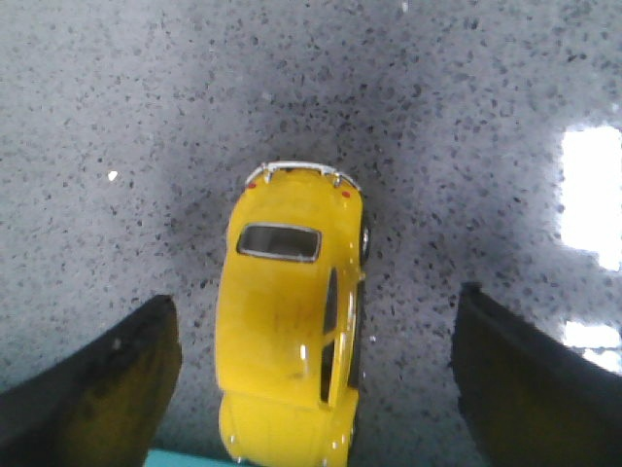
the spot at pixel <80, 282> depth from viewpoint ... 0.20 meters
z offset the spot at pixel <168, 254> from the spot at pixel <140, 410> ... 0.09 meters
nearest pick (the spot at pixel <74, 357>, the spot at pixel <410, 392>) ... The spot at pixel <74, 357>
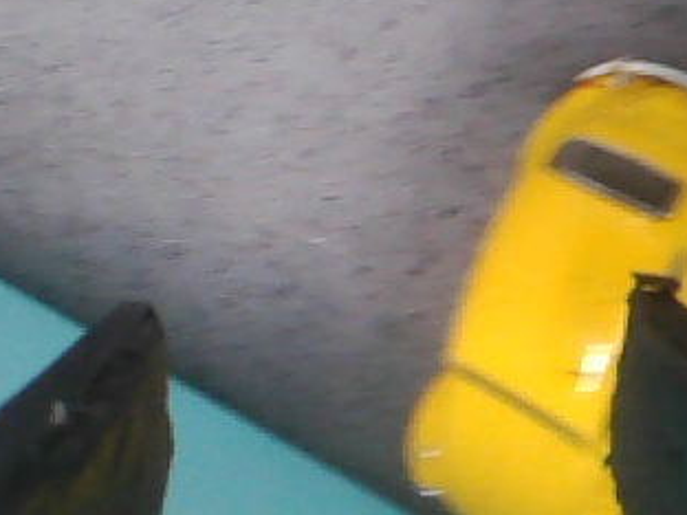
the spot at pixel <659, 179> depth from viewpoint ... 0.20 meters
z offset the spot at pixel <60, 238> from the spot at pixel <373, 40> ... 0.05 meters
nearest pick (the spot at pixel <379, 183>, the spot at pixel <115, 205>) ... The spot at pixel <379, 183>
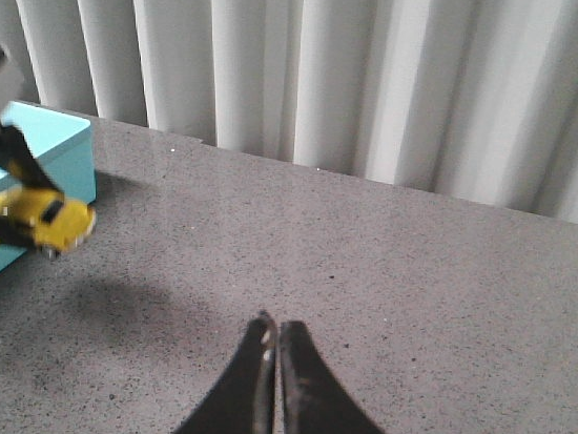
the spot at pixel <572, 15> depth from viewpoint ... 0.53 meters
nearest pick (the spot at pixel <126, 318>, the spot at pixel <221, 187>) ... The spot at pixel <126, 318>
